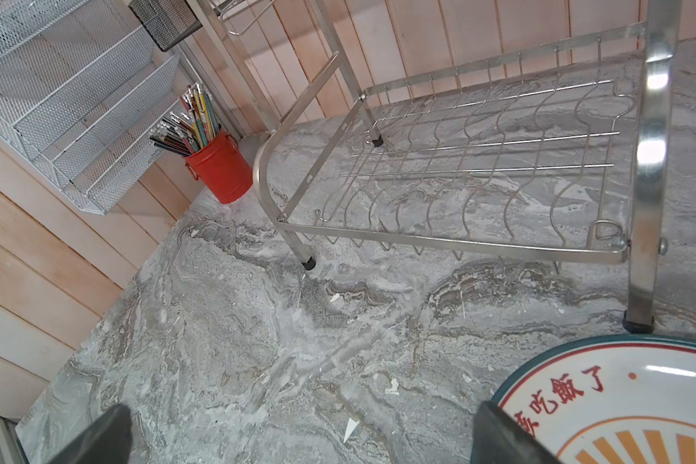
* **distance, fingertips to the dish rack @ (x=476, y=159):** 41.7 cm.
* **fingertip approach distance the orange-sunburst plate @ (x=691, y=404):** 7.4 cm.
* **the orange-sunburst plate @ (x=691, y=404) lateral offset from jaws:** 23.1 cm right.
